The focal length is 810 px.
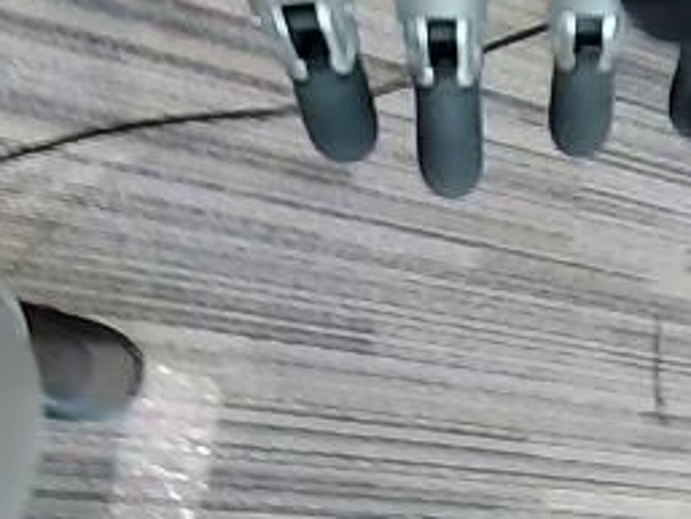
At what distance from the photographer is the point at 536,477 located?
63.5cm

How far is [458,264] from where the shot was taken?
63.7cm

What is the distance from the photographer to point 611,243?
66.1 centimetres

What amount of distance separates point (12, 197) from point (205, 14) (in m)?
0.18

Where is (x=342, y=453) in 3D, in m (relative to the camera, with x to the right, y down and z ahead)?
(-0.001, 0.142, 0.612)

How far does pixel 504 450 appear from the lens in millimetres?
631

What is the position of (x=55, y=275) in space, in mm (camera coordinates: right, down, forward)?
(-183, 12, 593)

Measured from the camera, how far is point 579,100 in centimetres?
14.4

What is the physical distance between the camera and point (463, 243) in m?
0.64

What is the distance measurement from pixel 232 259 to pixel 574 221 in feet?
0.88

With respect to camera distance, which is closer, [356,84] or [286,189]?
[356,84]

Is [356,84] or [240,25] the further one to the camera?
[240,25]

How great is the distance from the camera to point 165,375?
1.969 ft

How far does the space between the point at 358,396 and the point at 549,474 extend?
17.0 centimetres

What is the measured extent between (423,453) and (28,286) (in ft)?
0.95

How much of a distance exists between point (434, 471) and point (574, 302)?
178 millimetres

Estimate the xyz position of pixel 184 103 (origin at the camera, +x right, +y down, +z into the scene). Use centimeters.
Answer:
(-10.6, -10.8, 61.7)

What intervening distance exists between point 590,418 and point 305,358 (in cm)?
23.7

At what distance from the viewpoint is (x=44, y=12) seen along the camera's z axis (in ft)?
1.99

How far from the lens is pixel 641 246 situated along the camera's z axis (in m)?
0.67
